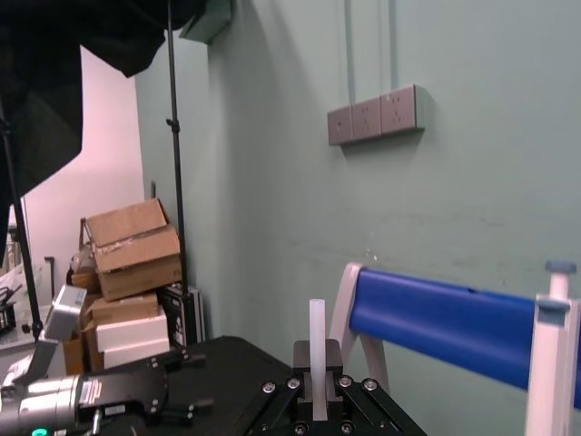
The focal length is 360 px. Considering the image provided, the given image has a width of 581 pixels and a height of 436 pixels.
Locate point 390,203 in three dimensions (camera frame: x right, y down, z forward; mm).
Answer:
(227, -49, 838)

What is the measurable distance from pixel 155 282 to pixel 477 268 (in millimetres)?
1575

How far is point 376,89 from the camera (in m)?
0.844

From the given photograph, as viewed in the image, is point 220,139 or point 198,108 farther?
point 198,108

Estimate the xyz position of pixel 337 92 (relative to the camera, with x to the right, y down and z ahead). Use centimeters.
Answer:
(11.5, -34.9, 94.7)

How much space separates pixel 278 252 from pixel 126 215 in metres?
0.962

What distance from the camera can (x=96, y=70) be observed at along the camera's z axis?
2.340 meters

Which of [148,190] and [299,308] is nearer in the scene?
[299,308]

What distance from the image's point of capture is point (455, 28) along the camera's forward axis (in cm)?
68.2

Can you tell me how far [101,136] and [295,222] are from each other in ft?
6.117

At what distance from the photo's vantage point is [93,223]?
5.629 feet

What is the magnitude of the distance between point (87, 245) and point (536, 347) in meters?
1.881

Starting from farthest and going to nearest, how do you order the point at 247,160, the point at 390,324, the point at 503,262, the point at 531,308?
the point at 247,160 > the point at 503,262 > the point at 390,324 > the point at 531,308

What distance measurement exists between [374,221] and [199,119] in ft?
3.678

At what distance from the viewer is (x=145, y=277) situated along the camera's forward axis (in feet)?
5.903

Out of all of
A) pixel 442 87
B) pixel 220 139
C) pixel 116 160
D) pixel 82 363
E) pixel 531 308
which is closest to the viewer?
pixel 531 308

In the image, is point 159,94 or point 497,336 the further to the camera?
point 159,94

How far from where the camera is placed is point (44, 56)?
112.9 centimetres

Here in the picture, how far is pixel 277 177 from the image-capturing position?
3.935ft

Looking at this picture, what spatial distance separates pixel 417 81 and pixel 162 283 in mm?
1570

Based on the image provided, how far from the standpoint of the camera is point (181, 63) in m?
1.790

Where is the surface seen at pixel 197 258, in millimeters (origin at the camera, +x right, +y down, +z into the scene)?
(-496, 178, 1835)

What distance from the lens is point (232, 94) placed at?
139.3 cm
